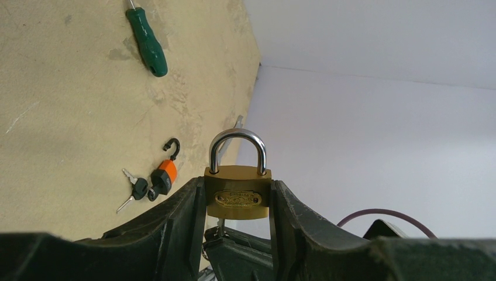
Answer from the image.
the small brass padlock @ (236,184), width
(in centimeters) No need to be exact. I'd estimate 4 centimeters.
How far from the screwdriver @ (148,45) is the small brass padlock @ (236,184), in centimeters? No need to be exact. It comes to 26 centimeters.
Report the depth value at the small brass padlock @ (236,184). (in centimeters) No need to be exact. That's 13 centimeters.
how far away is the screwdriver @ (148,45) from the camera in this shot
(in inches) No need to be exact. Roughly 12 inches.
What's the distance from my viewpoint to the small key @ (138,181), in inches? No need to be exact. About 14 inches from the camera.
